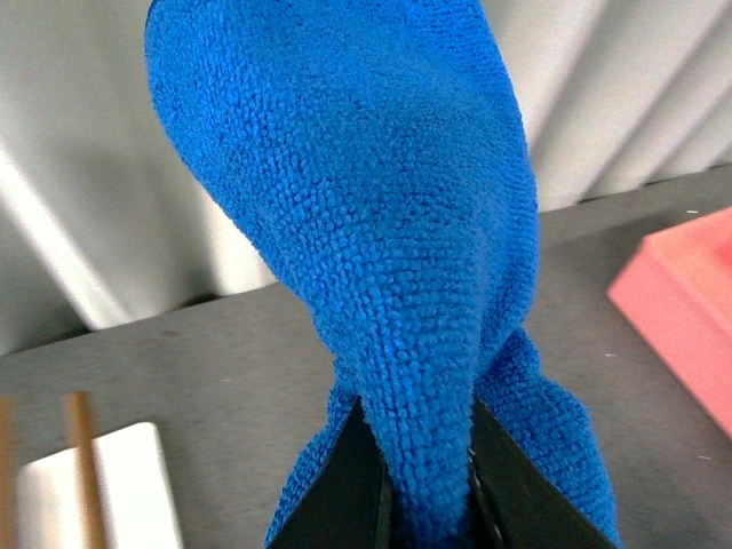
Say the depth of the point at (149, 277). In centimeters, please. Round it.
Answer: 46 cm
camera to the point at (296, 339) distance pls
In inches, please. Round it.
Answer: 21 in
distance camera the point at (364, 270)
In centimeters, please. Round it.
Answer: 7 cm
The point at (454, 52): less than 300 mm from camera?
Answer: Yes
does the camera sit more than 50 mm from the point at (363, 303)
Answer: Yes
